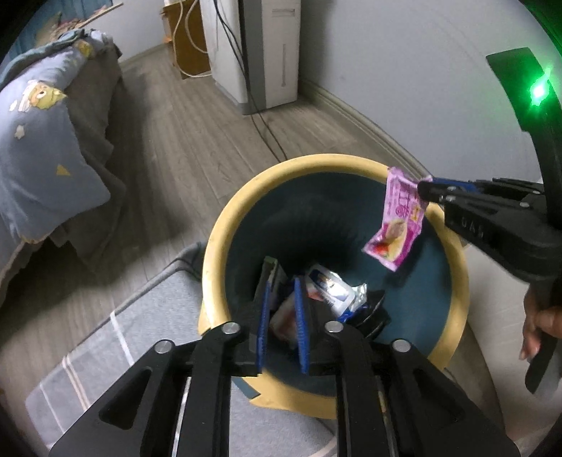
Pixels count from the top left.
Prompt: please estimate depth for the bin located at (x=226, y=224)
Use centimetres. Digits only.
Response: 19.5

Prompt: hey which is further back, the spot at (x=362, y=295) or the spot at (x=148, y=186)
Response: spot at (x=148, y=186)

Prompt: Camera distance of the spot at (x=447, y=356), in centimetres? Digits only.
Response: 12.8

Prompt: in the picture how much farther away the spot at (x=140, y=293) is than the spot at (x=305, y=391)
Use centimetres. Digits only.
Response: 6.3

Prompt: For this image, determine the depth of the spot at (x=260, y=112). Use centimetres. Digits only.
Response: 73.0

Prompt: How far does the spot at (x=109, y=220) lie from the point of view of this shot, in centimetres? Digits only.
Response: 46.9

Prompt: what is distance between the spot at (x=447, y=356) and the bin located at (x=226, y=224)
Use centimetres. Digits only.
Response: 23.8

